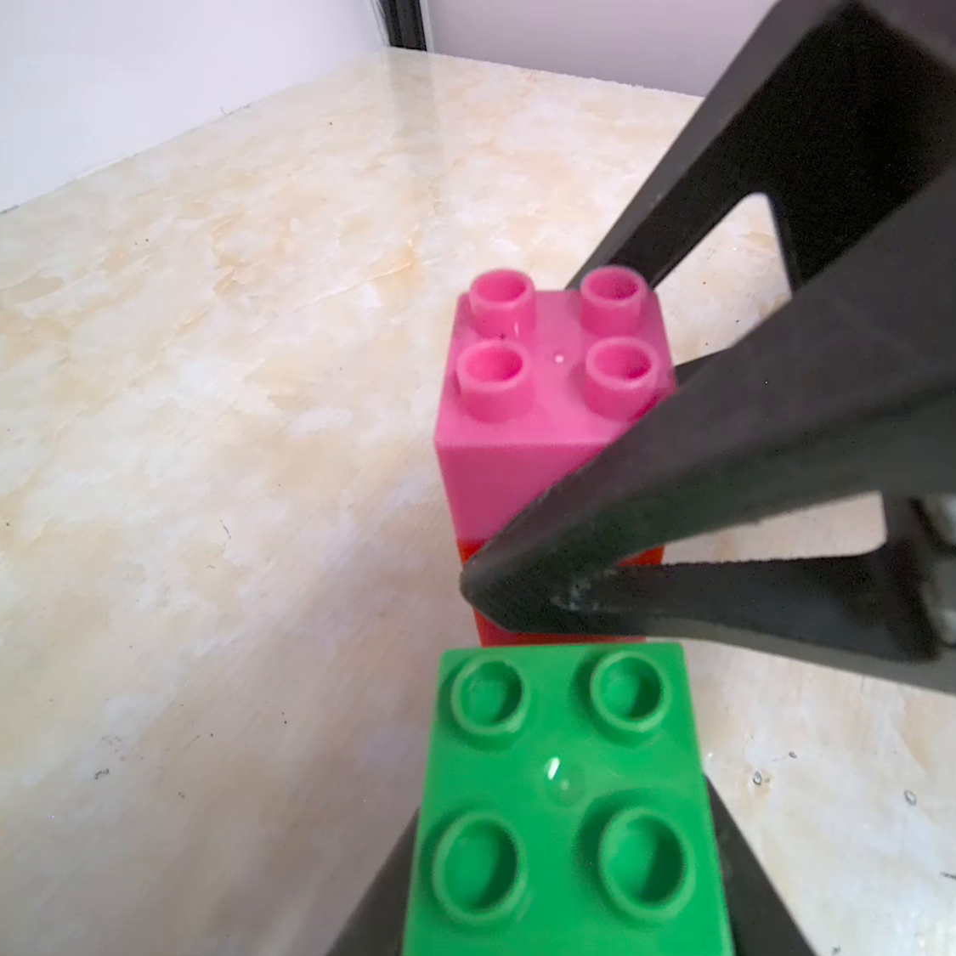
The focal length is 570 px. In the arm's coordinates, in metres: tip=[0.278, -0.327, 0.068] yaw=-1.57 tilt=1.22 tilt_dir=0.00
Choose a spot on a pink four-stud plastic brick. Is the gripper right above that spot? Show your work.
Pink four-stud plastic brick: at (538, 422)
Going straight down, the gripper lands at: (564, 811)
Error right in the picture ≈ -0.002 m
Error up in the picture ≈ 0.028 m
Picture right, in the arm's axes = (cos(yaw), sin(yaw)) = (cos(-1.57), sin(-1.57)) = (0.001, -1.000)
Picture up, in the arm's axes = (-sin(yaw), cos(yaw)) = (1.000, 0.001)
Move = error right × picture right + error up × picture up = -0.002 × (0.001, -1.000) + 0.028 × (1.000, 0.001) = (0.028, 0.002) m
Target = tip + move = (0.278, -0.327) + (0.028, 0.002) = (0.306, -0.325) m
Distance to move = √(0.028² + 0.002²) = 0.028 m
Lined up (within 0.02 m)? 0.028 ≥ 0.02, so no
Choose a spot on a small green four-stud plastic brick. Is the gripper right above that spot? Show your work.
Small green four-stud plastic brick: at (568, 813)
Going straight down, the gripper lands at: (564, 811)
Error right in the picture ≈ 0.001 m
Error up in the picture ≈ -0.011 m
Picture right, in the arm's axes = (cos(yaw), sin(yaw)) = (cos(-1.57), sin(-1.57)) = (0.001, -1.000)
Picture up, in the arm's axes = (-sin(yaw), cos(yaw)) = (1.000, 0.001)
Move = error right × picture right + error up × picture up = 0.001 × (0.001, -1.000) + (-0.011) × (1.000, 0.001) = (-0.011, -0.001) m
Target = tip + move = (0.278, -0.327) + (-0.011, -0.001) = (0.267, -0.328) m
Distance to move = √((-0.011)² + (-0.001)²) = 0.011 m
Lined up (within 0.02 m)? 0.011 < 0.02, so yes
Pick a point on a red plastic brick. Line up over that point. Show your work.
Red plastic brick: at (470, 545)
Going straight down, the gripper lands at: (564, 811)
Error right in the picture ≈ -0.013 m
Error up in the picture ≈ 0.025 m
Picture right, in the arm's axes = (cos(yaw), sin(yaw)) = (cos(-1.57), sin(-1.57)) = (0.001, -1.000)
Picture up, in the arm's axes = (-sin(yaw), cos(yaw)) = (1.000, 0.001)
Move = error right × picture right + error up × picture up = -0.013 × (0.001, -1.000) + 0.025 × (1.000, 0.001) = (0.025, 0.013) m
Target = tip + move = (0.278, -0.327) + (0.025, 0.013) = (0.303, -0.314) m
Distance to move = √(0.025² + 0.013²) = 0.028 m
Lined up already (within 0.02 m)? 0.028 ≥ 0.02, so no
